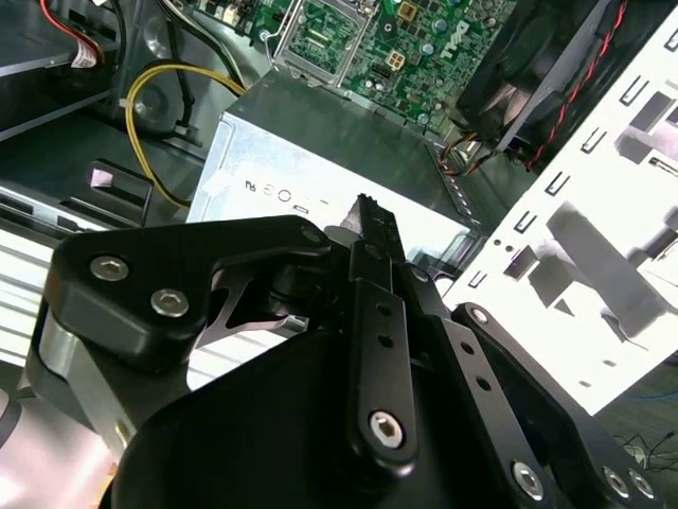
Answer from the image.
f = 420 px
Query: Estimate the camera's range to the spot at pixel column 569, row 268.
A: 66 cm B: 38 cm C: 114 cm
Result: B
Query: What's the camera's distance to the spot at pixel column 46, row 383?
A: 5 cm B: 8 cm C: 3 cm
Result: B
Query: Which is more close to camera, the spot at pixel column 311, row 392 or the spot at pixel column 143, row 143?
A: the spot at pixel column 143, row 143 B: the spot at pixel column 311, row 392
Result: B
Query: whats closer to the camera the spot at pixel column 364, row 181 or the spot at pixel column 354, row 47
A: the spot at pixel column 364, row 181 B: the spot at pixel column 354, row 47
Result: A
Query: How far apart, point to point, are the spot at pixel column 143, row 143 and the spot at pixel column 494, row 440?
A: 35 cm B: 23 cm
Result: A
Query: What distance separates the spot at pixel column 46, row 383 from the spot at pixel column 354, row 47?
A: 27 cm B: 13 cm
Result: A
